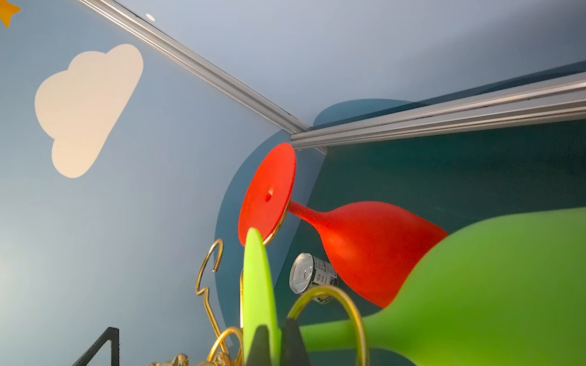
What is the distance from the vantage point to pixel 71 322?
0.65 meters

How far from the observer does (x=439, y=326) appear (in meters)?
0.12

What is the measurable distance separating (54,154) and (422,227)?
0.72 metres

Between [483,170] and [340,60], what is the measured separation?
0.26m

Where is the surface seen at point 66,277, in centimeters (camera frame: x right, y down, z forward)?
(-49.9, 19.4, 63.7)

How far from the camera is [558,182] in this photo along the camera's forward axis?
35.8cm

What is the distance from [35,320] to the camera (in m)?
0.62

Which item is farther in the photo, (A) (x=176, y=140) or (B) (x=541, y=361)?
(A) (x=176, y=140)

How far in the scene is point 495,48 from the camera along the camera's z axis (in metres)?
0.35

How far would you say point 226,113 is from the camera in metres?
0.76

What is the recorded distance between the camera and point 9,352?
60.2 cm

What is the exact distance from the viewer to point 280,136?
83.2cm

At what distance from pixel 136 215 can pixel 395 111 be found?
603 mm

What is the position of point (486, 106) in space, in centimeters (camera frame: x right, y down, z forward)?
(23.2, -8.8, 38.0)

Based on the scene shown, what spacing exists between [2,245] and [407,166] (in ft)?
2.68

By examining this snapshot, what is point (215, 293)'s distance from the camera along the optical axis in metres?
0.78

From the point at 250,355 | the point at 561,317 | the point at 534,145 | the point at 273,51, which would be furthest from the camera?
the point at 273,51

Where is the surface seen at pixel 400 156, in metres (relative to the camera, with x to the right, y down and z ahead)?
(0.201, -0.050, 0.587)

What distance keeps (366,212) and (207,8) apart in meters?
0.45

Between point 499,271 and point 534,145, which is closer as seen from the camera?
point 499,271

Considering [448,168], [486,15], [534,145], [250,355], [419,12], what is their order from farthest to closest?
[448,168] > [534,145] > [419,12] > [486,15] > [250,355]

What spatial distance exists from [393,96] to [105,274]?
70.1 cm

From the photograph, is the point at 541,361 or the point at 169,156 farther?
the point at 169,156
